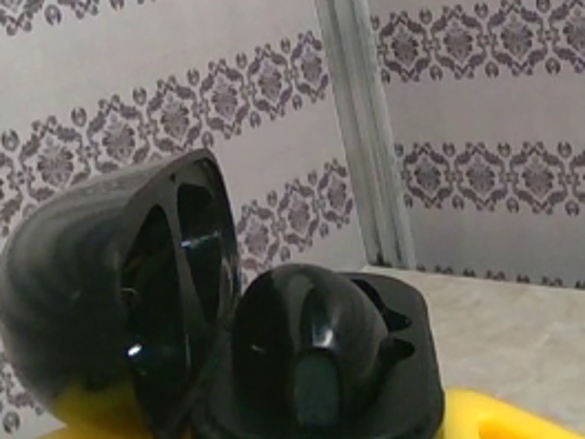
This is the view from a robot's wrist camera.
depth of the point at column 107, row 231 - 7 centimeters
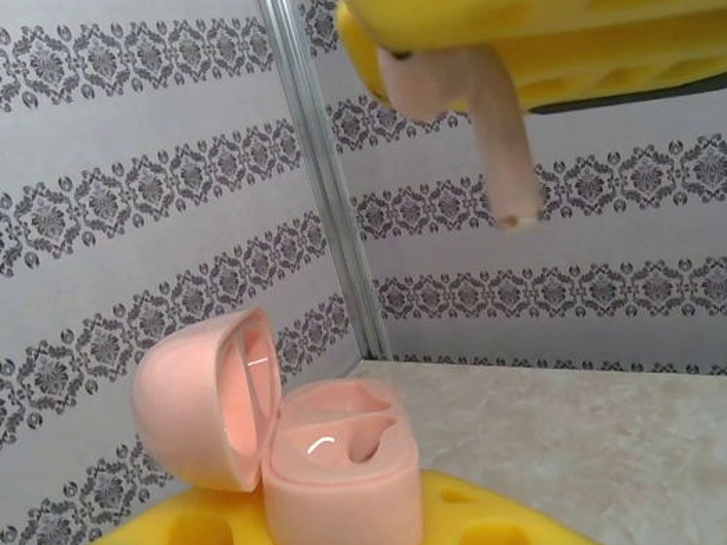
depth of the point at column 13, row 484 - 46 centimeters
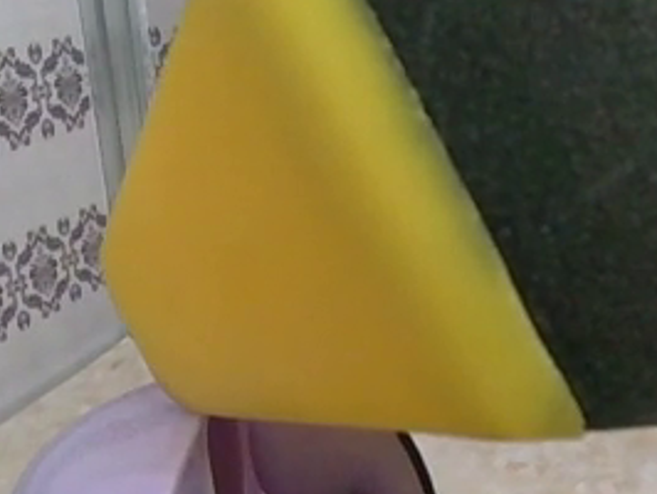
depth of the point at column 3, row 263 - 72 centimeters
